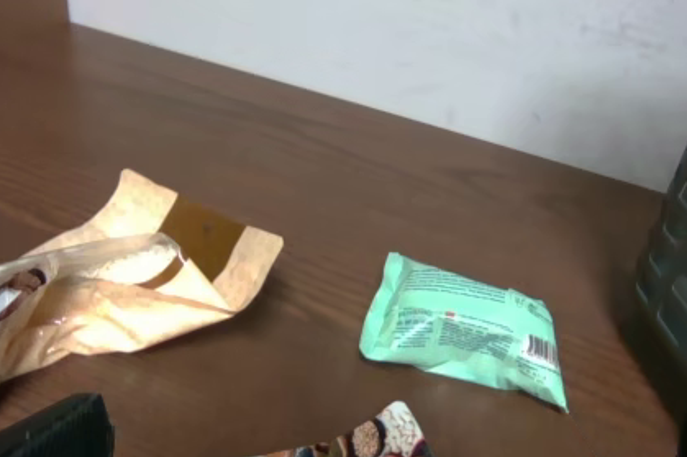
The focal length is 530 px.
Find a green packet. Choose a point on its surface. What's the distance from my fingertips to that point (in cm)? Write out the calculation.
Where the fingertips would meet: pixel (357, 424), depth ≈ 9.5 cm
Green packet: pixel (454, 326), depth ≈ 30.5 cm
Forward = object depth - fingertip depth = 30.5 - 9.5 = 21.0 cm
Right of the fingertips ≈ 5.3 cm
Down from the fingertips ≈ 1.8 cm
Distance = sqrt(forward^2 + right^2 + down^2) = sqrt(21.0^2 + 5.3^2 + 1.8^2) = 21.7 cm
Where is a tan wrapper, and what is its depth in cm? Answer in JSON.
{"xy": [141, 287], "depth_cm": 27.5}
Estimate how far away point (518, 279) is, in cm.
40.9
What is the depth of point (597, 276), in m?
0.433
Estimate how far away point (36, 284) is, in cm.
24.9
